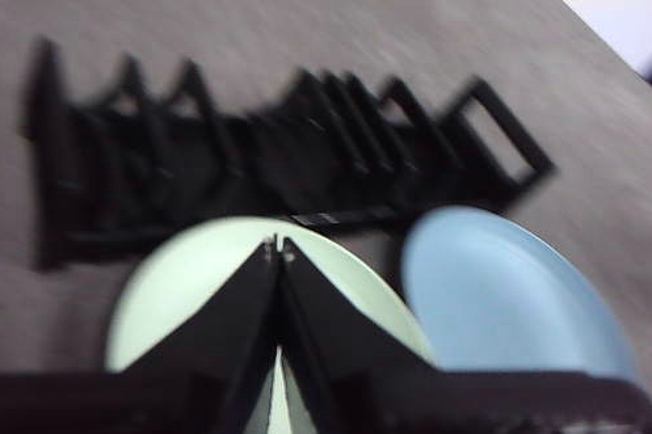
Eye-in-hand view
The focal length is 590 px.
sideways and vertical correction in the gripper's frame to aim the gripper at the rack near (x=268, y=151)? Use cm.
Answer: The in-plane displacement from the gripper axis to the rack near (x=268, y=151) amounts to 0.7 centimetres to the left and 10.2 centimetres down.
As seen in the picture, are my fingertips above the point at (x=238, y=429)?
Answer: Yes.
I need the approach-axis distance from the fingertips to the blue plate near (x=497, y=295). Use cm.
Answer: About 28.5 centimetres, forward only.
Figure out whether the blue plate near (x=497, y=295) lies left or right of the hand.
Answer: Easy: right.
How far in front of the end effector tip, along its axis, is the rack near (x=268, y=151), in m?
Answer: About 0.318 metres along the axis.
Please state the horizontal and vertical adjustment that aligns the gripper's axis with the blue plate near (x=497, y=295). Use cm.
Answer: Move 17.4 centimetres to the right and 21.2 centimetres down.
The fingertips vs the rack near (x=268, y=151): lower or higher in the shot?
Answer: The fingertips are lower in the shot.
